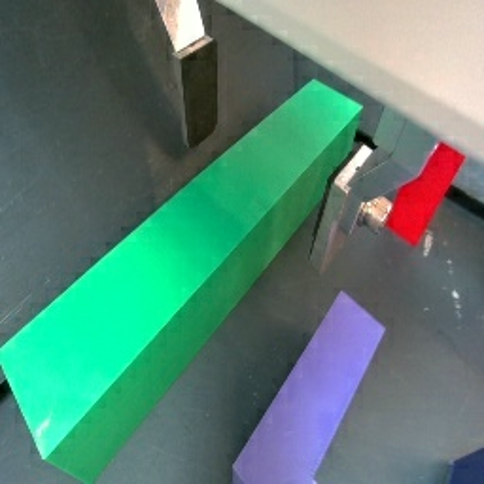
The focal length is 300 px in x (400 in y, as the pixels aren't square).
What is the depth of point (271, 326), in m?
0.149
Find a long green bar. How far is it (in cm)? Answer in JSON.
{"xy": [87, 371], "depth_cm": 9.8}
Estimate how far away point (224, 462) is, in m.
0.119
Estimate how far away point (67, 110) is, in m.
0.141
